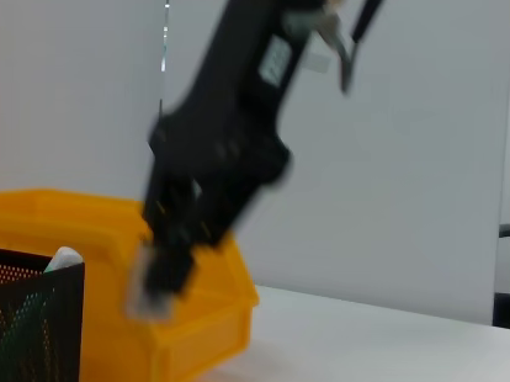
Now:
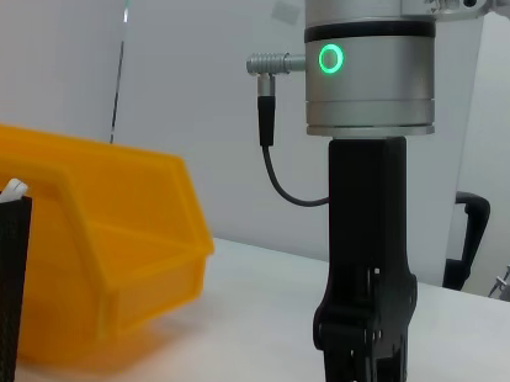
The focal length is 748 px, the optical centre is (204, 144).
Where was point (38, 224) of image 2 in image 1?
[91, 286]
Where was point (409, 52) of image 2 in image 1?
moved
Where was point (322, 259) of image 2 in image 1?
[370, 303]
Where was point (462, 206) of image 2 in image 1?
out of view
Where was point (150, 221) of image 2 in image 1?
[196, 275]
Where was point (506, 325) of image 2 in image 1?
out of view
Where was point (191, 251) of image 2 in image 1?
[237, 304]
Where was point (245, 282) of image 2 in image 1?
[293, 330]
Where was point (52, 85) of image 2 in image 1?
[95, 147]
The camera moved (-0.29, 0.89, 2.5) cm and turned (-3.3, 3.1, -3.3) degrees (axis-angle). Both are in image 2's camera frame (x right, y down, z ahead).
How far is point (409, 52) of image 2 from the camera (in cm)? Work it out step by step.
Same point in image 1: it moved, so can't triangulate
Depth: about 28.3 cm
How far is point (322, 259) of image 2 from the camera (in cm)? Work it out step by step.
Same point in image 1: (370, 303)
Lens distortion: small
With the camera's turn undone = (370, 303) rotated by (3.3, -3.1, 3.3) degrees = (319, 265)
Shift in y = 265 - 259 = 6 px, too small to triangulate
Depth: about 82.6 cm
